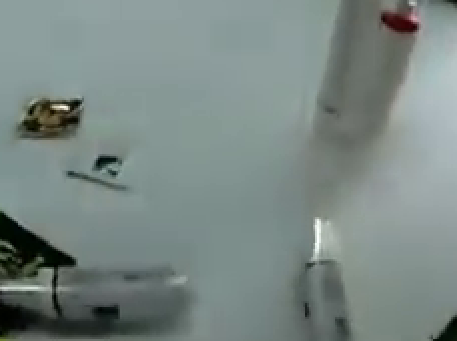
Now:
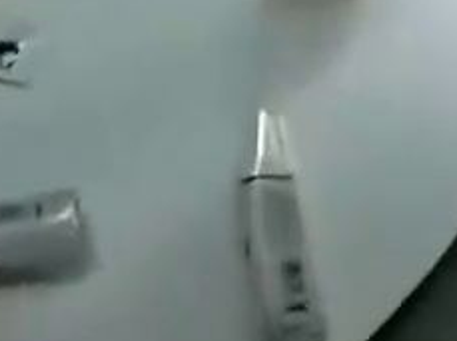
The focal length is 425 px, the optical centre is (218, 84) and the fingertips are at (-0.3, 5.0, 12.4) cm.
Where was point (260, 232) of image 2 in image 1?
[319, 300]
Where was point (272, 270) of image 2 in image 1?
[327, 324]
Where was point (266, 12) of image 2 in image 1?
[316, 146]
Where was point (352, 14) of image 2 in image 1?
[382, 147]
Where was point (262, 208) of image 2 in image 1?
[321, 283]
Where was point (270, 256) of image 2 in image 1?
[326, 315]
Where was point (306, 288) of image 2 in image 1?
[349, 335]
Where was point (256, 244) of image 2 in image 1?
[315, 308]
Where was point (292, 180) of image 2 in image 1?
[339, 266]
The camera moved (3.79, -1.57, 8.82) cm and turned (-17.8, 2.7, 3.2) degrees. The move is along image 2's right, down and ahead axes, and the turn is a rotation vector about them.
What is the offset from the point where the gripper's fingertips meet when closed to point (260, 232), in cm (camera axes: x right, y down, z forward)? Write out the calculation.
In image 1: (319, 300)
Lens distortion: too large to triangulate
Depth: about 18.2 cm
Right of the camera: about 1.9 cm
Down from the camera: about 6.7 cm
From the fingertips = (right, down, depth) - fingertips = (1.9, 6.7, 18.2) - (-0.3, 5.0, 12.4) = (2.2, 1.7, 5.8) cm
Would the fingertips close on that exact spot? no
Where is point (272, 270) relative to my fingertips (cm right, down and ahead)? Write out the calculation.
In image 1: (327, 324)
Lens distortion: too large to triangulate
Depth: about 17.0 cm
Right of the camera: about 2.3 cm
Down from the camera: about 8.0 cm
From the fingertips = (right, down, depth) - fingertips = (2.3, 8.0, 17.0) - (-0.3, 5.0, 12.4) = (2.6, 3.0, 4.6) cm
Would the fingertips close on that exact spot? no
